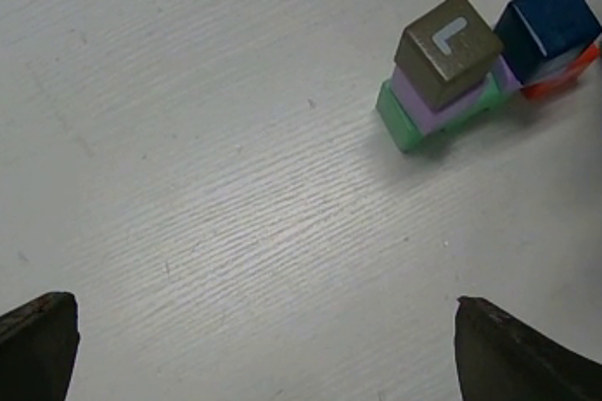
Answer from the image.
For the slowest grab of the blue cube @ <547, 25>, should the gripper parked at the left or right edge of the picture be used?
A) right B) left
B

If the blue cube @ <547, 25> stays put and the grey cube @ <447, 54> is nudged sideways toward it, is the grey cube @ <447, 54> nudged right or left?
A) right B) left
A

From the middle of the image, which direction, right or left, should a sideways sweep go so that it meets the grey cube @ <447, 54> on its way to the border?
A) left B) right
B

